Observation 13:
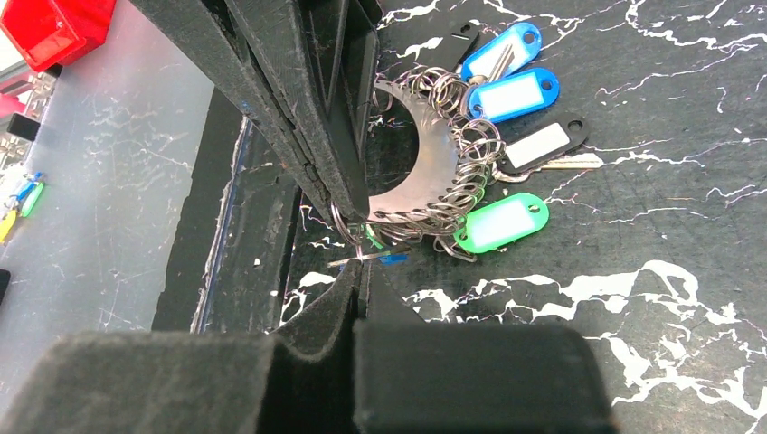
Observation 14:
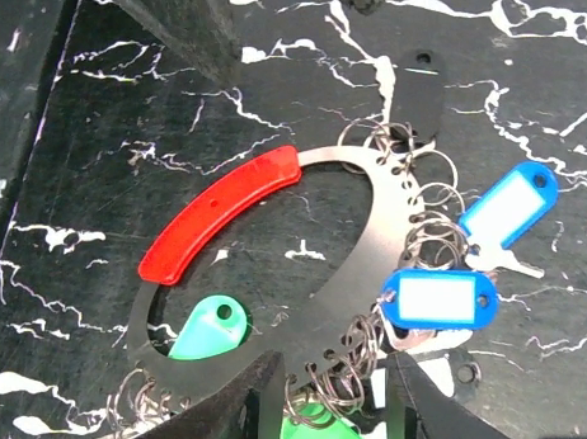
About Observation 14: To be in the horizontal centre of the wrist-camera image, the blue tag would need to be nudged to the left.
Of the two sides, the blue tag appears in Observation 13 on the right.
